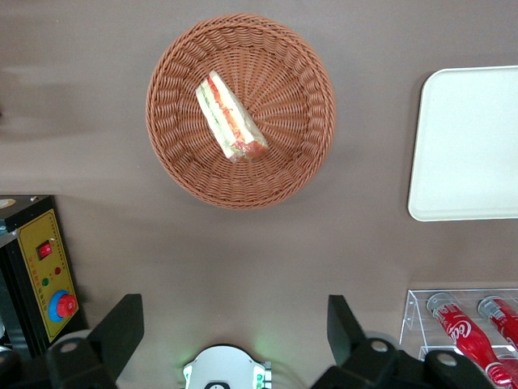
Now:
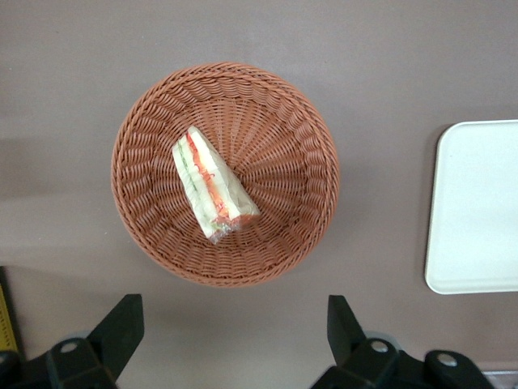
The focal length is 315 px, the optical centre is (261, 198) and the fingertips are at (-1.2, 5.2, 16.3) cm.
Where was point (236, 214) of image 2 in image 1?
[251, 139]
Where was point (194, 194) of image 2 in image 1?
[216, 125]
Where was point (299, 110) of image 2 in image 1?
[303, 56]
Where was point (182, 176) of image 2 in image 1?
[205, 112]
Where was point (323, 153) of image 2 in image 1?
[322, 94]
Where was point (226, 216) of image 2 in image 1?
[242, 141]
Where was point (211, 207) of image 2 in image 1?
[230, 134]
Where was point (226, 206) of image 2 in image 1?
[242, 133]
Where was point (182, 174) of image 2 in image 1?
[205, 111]
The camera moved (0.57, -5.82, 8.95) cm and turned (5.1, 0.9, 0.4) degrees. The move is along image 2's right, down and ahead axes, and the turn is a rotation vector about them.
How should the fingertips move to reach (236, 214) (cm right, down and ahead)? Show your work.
Same point in image 1: (251, 139)
Lens distortion: small
With the camera's turn undone = (251, 139) rotated by (-5.1, -0.9, -0.4) degrees = (246, 168)
Shift in y = 168 - 214 = -46 px
Pixels from centre = 168 - 198 = -30 px
Depth = (focal length * move down - pixels from centre * move ahead) / shift = (315 * (-5.82) - (-30) * 8.95) / (-46) = (-1833.3 - (-268.5)) / (-46) = -1564.8 / (-46) = 34.0 cm
Right of the camera = (x - centre x) * depth / focal length = (236 - 261) * 34.0 / 315 = -2.7 cm
Down from the camera = (y - centre y) * depth / focal length = (214 - 198) * 34.0 / 315 = 1.7 cm
From the fingertips = (right, down, depth) - fingertips = (-2.7, 1.7, 34.0) - (-1.2, 5.2, 16.3) = (-1.5, -3.5, 17.7) cm
Would the fingertips close on that exact spot? no
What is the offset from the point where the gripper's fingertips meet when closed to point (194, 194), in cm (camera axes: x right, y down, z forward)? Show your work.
Same point in image 1: (216, 125)
Lens distortion: small
With the camera's turn undone = (216, 125) rotated by (-5.1, -0.9, -0.4) degrees = (211, 154)
Shift in y = 154 - 194 = -40 px
Pixels from centre = 154 - 198 = -44 px
Depth = (focal length * move down - pixels from centre * move ahead) / shift = (315 * (-5.82) - (-44) * 8.95) / (-40) = (-1833.3 - (-393.8)) / (-40) = -1439.5 / (-40) = 36.0 cm
Right of the camera = (x - centre x) * depth / focal length = (194 - 261) * 36.0 / 315 = -7.7 cm
Down from the camera = (y - centre y) * depth / focal length = (194 - 198) * 36.0 / 315 = -0.5 cm
From the fingertips = (right, down, depth) - fingertips = (-7.7, -0.5, 36.0) - (-1.2, 5.2, 16.3) = (-6.5, -5.7, 19.7) cm
Would the fingertips close on that exact spot? no
